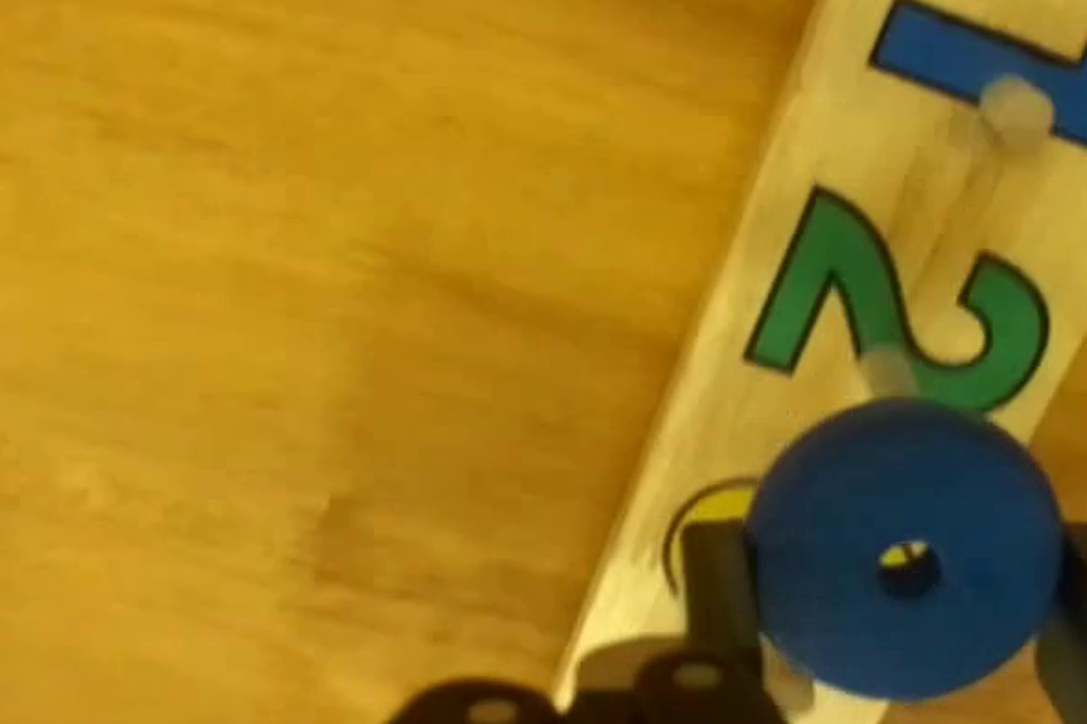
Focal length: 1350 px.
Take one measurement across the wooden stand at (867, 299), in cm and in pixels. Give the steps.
True size: about 5.6 cm
Opposite edges: (730, 245), (1064, 378)
Apparent size = sqrt((1064 - 730)^2 + (378 - 245)^2) = 360 px
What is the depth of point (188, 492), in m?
0.22
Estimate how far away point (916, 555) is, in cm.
16.1
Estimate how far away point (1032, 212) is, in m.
0.20
